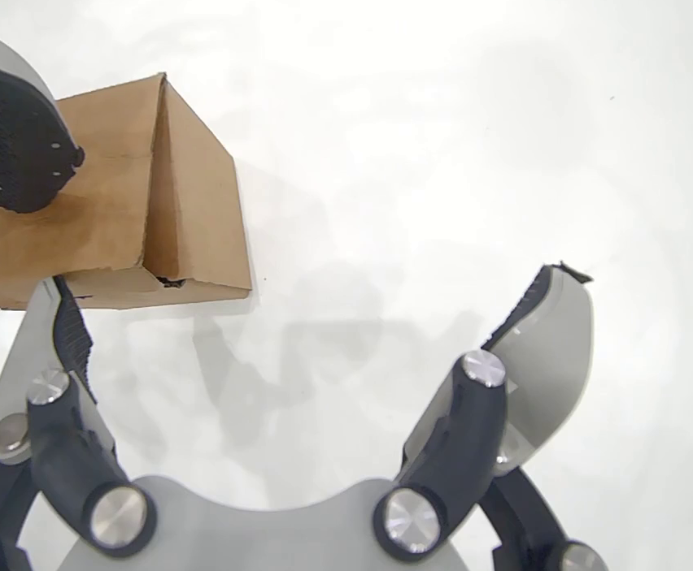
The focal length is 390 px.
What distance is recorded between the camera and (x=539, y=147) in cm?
20.1

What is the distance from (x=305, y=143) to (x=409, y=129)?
0.182ft

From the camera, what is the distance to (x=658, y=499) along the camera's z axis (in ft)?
0.63

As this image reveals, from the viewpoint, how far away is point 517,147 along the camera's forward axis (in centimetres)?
20.2

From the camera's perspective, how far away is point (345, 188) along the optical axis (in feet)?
0.67

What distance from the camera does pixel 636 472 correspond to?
194mm

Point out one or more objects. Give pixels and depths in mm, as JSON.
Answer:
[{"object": "small brown carton", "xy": [180, 205], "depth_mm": 123}]

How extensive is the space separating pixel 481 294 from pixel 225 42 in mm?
201

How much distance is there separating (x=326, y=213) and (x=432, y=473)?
155 millimetres

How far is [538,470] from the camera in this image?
0.640 feet

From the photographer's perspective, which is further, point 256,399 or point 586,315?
point 256,399

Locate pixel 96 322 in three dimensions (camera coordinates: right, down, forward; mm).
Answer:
(-145, 23, 205)

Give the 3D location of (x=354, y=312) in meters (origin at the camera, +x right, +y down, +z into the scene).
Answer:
(0.002, 0.014, 0.200)

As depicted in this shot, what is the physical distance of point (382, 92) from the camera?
205mm

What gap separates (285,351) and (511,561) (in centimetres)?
13.6

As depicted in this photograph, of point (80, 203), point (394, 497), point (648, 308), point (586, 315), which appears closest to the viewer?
point (394, 497)

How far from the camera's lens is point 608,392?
19.6 centimetres

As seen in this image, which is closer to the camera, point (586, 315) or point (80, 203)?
point (586, 315)
